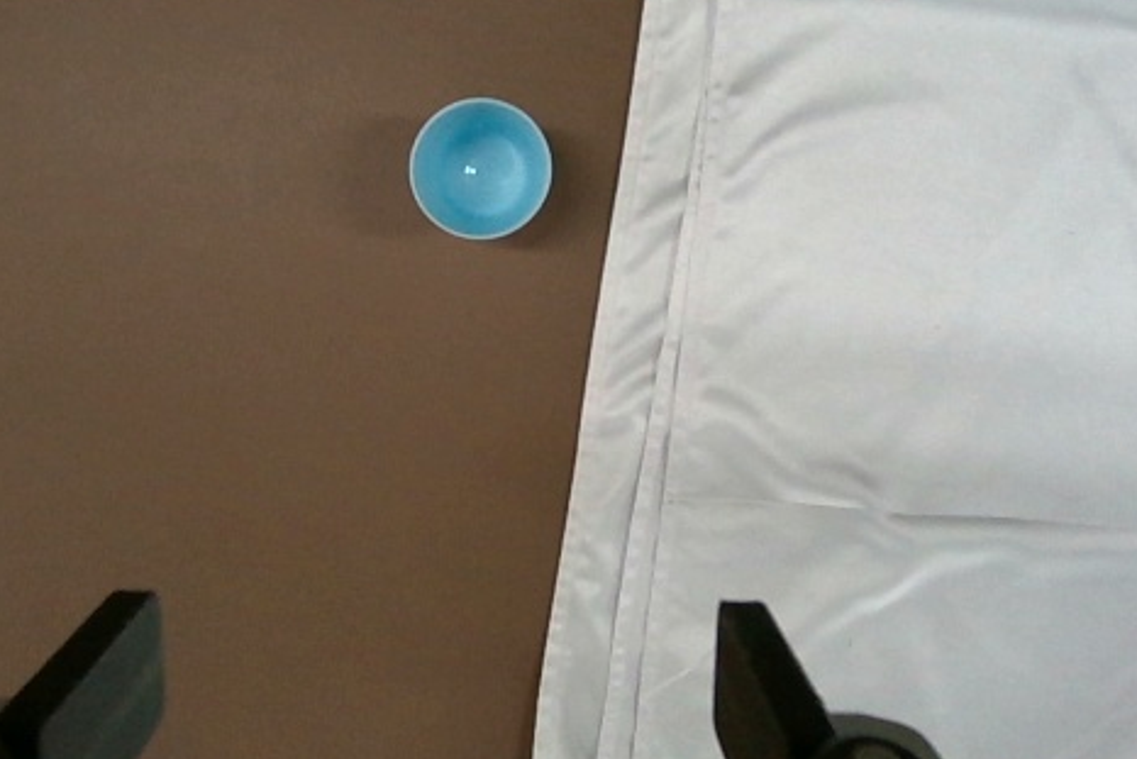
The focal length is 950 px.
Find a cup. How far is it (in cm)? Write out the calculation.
Pixel: (481, 169)
Opposite edges: (408, 169), (552, 169)
Size in pixels = 552 − 408 = 144 px
Real size ≈ 8.5 cm
Distance = focal length × real size / size in pixels = 950 × 8.5 / 144 = 56.1 cm
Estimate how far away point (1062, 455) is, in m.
0.602
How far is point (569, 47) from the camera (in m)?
0.591
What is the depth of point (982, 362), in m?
0.599
